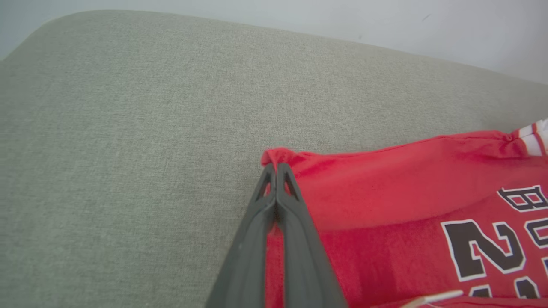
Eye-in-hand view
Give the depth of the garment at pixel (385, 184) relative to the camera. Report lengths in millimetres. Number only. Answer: 161
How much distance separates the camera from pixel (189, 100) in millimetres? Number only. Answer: 185
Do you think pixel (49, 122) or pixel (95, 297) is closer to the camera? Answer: pixel (95, 297)
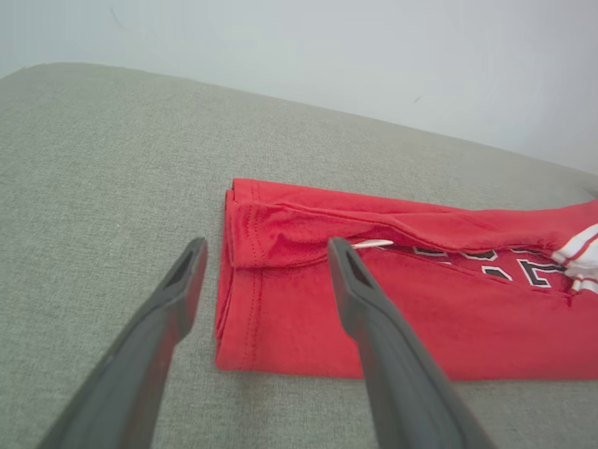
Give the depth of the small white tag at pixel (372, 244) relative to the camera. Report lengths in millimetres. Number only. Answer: 202
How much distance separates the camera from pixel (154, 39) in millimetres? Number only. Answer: 487
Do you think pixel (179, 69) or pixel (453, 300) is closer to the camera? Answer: pixel (453, 300)
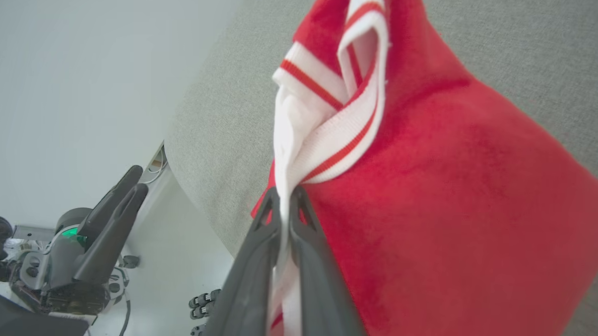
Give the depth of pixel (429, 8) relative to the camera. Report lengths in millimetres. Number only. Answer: 216
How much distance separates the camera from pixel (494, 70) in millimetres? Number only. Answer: 176
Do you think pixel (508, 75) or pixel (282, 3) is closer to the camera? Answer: pixel (508, 75)
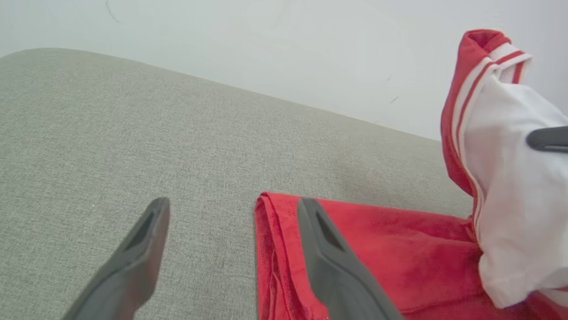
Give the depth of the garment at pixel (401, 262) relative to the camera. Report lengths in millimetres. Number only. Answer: 233
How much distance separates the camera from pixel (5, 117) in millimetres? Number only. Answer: 246
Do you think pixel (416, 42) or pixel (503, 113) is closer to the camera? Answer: pixel (503, 113)
